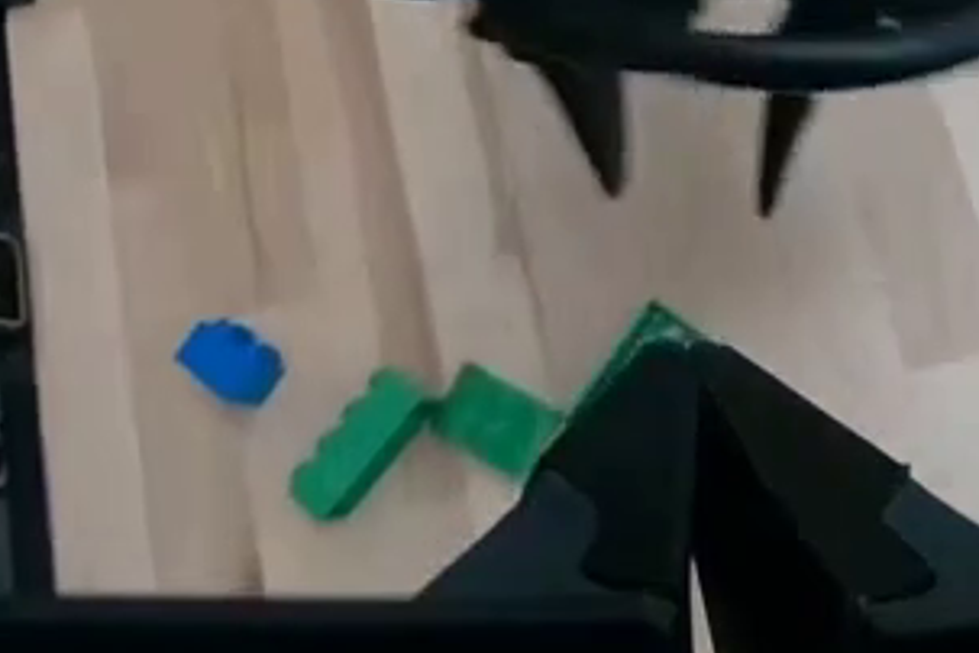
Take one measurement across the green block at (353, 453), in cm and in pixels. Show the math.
Physical size ~ 6.6 cm
Endpoints: (308, 508), (416, 379)
Apparent size = sqrt((416 - 308)**2 + (508 - 379)**2) = 168 px
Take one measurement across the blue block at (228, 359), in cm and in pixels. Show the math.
Physical size ~ 4.1 cm
Endpoints: (190, 331), (270, 391)
Apparent size = sqrt((270 - 190)**2 + (391 - 331)**2) = 100 px
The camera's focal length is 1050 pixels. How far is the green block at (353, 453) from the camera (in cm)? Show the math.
Distance from the camera = focal length * physical size / apparent size = 1050 * 6.6 / 168 = 41.2 cm
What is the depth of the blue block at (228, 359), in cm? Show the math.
Distance from the camera = focal length * physical size / apparent size = 1050 * 4.1 / 100 = 43.0 cm
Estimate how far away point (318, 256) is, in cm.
47.0
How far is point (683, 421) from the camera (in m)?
0.084
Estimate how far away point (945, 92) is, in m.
0.453
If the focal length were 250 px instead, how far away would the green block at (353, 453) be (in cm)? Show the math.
Distance from the camera = focal length * physical size / apparent size = 250 * 6.6 / 168 = 9.8 cm
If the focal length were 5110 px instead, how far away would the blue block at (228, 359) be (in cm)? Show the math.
Distance from the camera = focal length * physical size / apparent size = 5110 * 4.1 / 100 = 209.5 cm
